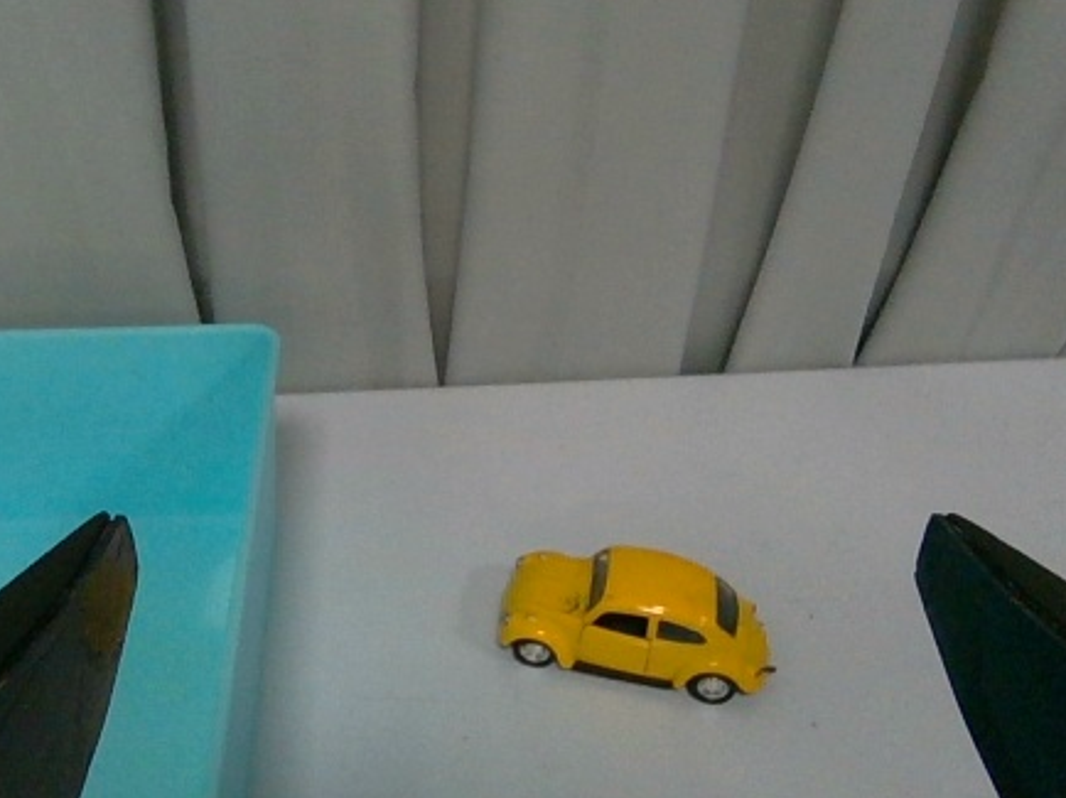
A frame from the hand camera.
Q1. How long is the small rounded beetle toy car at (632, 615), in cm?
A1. 10.3 cm.

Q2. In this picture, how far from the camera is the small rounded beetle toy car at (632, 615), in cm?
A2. 37.3 cm.

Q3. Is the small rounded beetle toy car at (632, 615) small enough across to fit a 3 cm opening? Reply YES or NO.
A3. NO.

